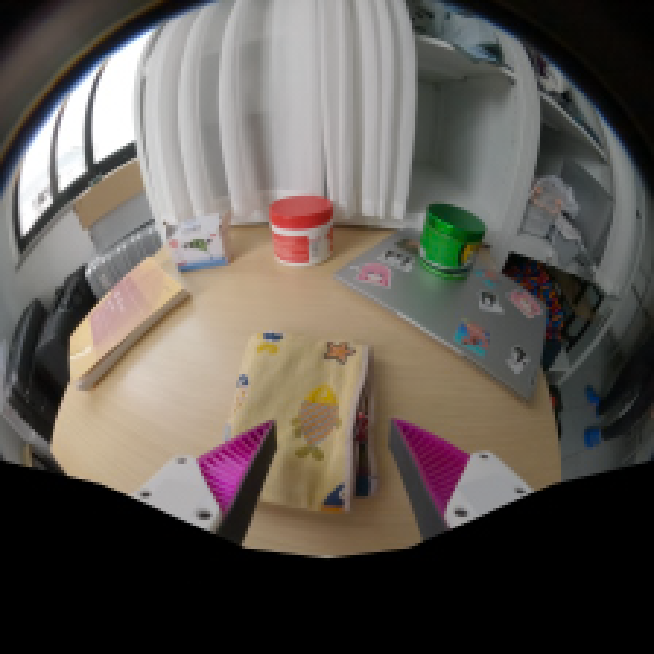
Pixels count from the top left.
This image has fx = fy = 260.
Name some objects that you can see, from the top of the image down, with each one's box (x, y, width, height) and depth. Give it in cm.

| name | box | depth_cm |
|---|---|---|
| white jar with red lid | [269, 196, 64, 70] | 33.4 |
| green jar | [420, 204, 65, 76] | 30.1 |
| small white box | [166, 213, 65, 59] | 36.1 |
| silver laptop | [336, 228, 210, 172] | 29.5 |
| yellow cloth book | [225, 333, 149, 181] | 24.2 |

